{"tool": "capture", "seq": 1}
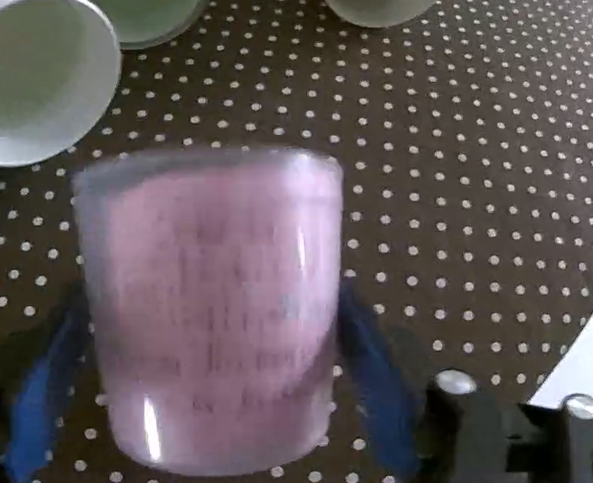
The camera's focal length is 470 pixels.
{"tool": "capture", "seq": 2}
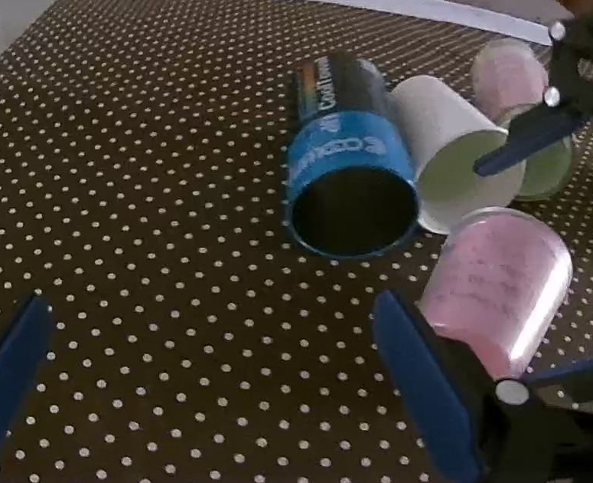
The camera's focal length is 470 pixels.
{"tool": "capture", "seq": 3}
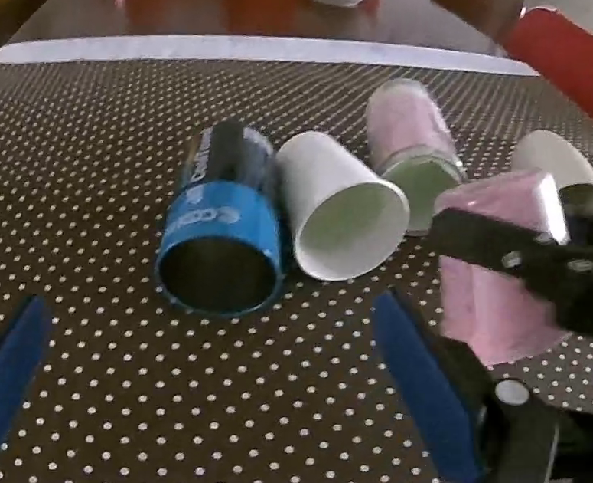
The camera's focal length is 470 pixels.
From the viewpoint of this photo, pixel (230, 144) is 28.3 centimetres away.
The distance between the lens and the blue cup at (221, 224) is 23.6 centimetres.
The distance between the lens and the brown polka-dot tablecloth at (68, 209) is 30.7 centimetres.
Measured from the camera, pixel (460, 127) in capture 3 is 48.4 centimetres away.
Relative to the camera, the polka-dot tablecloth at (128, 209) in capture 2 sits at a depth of 24.9 centimetres.
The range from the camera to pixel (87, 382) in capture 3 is 22.0 centimetres.
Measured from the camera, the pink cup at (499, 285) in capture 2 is 16.8 centimetres away.
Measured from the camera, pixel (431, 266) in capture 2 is 25.9 centimetres away.
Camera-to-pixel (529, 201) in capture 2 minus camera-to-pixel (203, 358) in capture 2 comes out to 10.8 centimetres.
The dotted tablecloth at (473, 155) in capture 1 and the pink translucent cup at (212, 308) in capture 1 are 15.9 centimetres apart.
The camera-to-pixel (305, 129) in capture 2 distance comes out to 23.7 centimetres.
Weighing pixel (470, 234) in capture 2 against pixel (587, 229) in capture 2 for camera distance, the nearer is pixel (470, 234) in capture 2.
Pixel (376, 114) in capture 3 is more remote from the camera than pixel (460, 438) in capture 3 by 29.6 centimetres.
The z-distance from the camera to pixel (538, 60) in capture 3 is 81.0 centimetres.
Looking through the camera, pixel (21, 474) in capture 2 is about 14.7 centimetres away.
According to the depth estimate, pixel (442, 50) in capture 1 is 23.2 centimetres from the camera.
